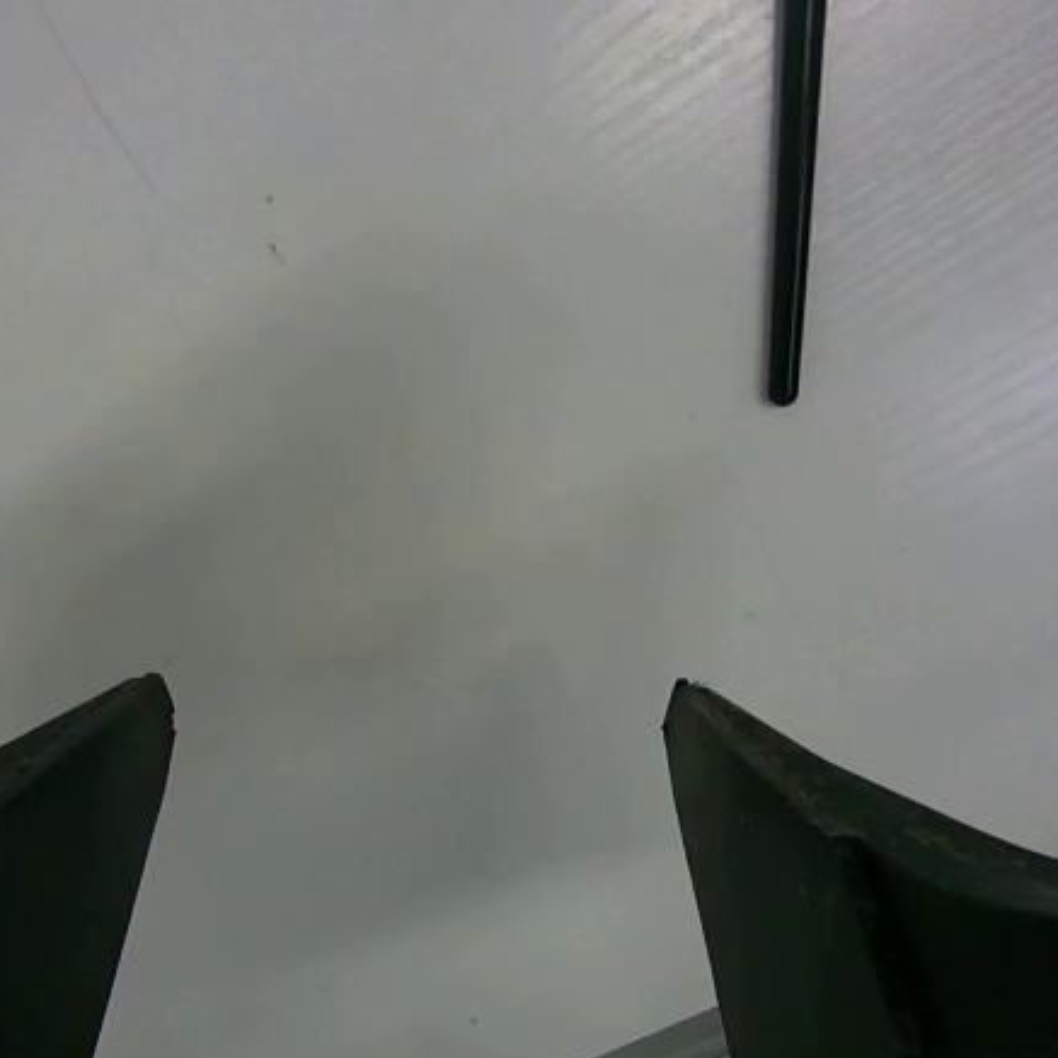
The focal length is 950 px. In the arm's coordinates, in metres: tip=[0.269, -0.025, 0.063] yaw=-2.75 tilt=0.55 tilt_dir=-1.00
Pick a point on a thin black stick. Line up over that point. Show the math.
Thin black stick: pixel (797, 156)
Going straight down, the gripper lands at: (455, 580)
Offset right in the image ~ 0.062 m
Offset up in the image ~ 0.083 m
Image right, in the arm's axes = (cos(yaw), sin(yaw)) = (cos(-2.75), sin(-2.75)) = (-0.924, -0.382)
Image up, in the arm's axes = (-sin(yaw), cos(yaw)) = (0.382, -0.924)
Move = offset right * image right + offset up * image up = 0.062 * (-0.924, -0.382) + 0.083 * (0.382, -0.924) = (-0.026, -0.100) m
New position = tip + move = (0.269, -0.025) + (-0.026, -0.100) = (0.243, -0.125) m
Length of the move = sqrt((-0.026)**2 + (-0.100)**2) = 0.103 m
Lined up before moving (within 0.02 m)? 0.103 >= 0.02, so no
